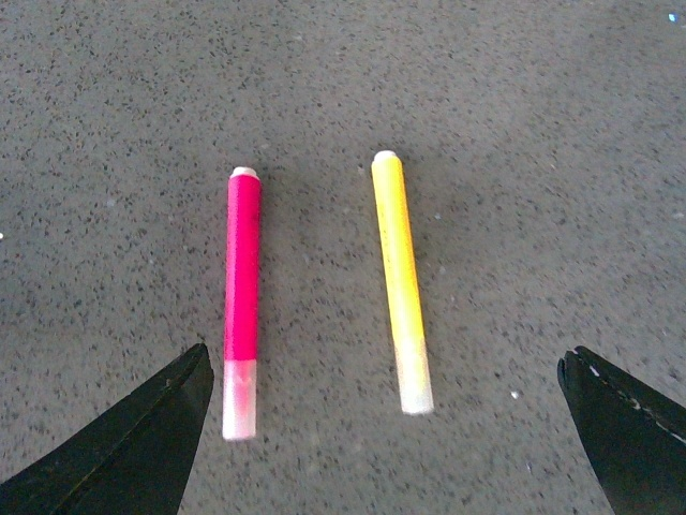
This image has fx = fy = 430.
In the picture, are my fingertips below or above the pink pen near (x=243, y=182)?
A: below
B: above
A
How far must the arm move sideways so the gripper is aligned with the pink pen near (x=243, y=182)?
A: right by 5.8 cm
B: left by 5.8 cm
B
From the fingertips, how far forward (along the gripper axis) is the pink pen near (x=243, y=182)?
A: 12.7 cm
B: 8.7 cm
A
